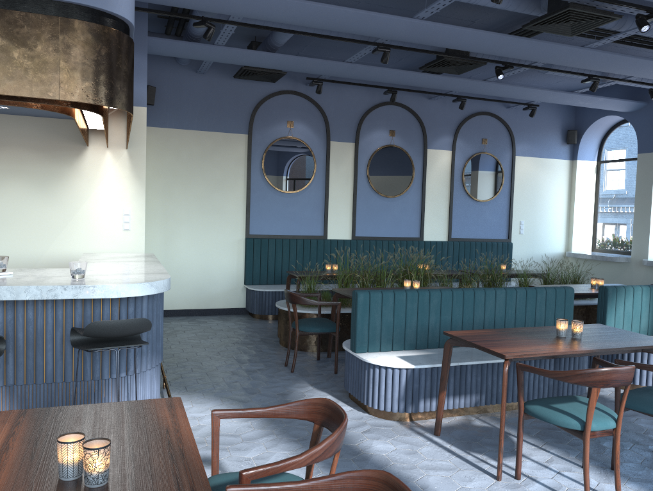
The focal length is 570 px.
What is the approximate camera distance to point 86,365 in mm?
3551

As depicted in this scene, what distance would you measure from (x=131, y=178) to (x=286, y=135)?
2.88m

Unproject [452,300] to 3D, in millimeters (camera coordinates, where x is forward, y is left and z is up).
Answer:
(4835, -1069, -463)

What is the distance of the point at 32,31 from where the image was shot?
11.2ft

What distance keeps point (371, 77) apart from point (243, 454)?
5.45 meters

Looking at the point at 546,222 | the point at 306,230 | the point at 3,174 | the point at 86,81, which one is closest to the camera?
the point at 86,81

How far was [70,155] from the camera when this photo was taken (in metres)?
6.15

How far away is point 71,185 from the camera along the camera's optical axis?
618 cm

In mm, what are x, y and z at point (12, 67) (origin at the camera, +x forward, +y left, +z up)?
(3384, 1869, 1057)

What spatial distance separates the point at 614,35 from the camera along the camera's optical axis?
232 inches

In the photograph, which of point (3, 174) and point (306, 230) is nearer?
point (3, 174)

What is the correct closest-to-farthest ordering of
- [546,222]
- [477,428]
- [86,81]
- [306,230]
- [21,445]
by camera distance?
[21,445], [86,81], [477,428], [306,230], [546,222]

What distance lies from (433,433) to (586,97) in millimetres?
6586

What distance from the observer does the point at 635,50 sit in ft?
25.3

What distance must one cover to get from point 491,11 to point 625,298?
11.3 ft

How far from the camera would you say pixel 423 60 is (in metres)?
8.54

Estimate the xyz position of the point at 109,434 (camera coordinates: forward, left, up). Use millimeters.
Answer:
(2024, 772, -671)

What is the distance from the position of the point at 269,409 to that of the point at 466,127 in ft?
26.8

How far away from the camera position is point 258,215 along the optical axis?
8.54 m

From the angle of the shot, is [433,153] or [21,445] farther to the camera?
[433,153]

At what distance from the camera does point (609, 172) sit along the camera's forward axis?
1035 centimetres

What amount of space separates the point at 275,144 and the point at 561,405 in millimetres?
6163

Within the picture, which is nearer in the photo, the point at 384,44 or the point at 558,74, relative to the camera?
the point at 384,44
